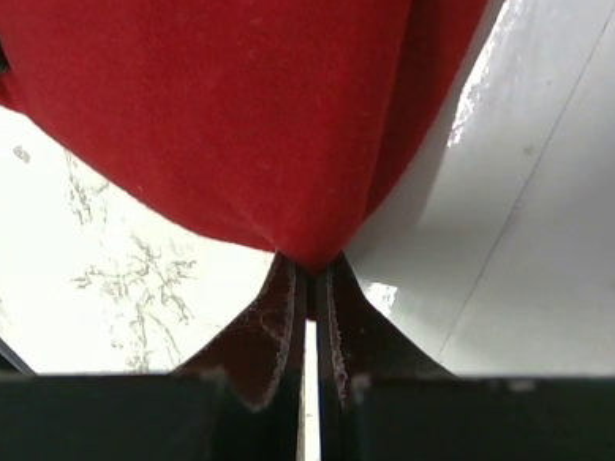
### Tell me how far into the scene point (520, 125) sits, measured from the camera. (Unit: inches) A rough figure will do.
4

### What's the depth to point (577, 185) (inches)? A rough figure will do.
4

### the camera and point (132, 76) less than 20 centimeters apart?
yes

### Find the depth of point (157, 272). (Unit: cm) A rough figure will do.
21

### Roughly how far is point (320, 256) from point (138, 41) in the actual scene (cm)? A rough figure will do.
7

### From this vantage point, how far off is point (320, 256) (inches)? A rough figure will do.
5

